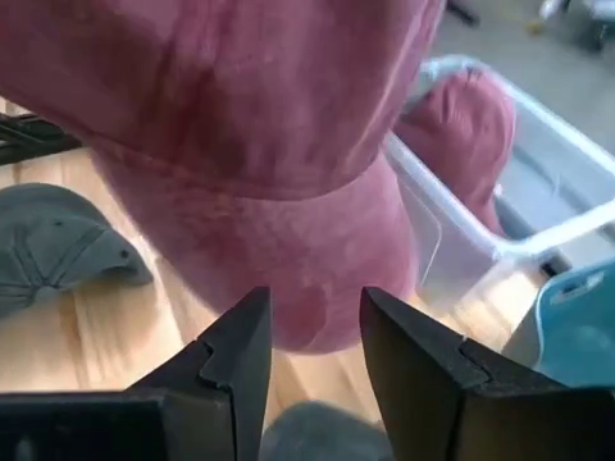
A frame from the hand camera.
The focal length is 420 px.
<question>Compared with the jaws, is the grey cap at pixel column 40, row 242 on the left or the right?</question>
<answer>Left.</answer>
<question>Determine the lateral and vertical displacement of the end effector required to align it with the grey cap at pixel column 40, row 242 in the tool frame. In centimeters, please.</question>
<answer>Left 22.2 centimetres, then down 8.0 centimetres.</answer>
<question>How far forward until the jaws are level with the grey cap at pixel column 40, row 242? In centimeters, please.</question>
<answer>23.5 centimetres.</answer>
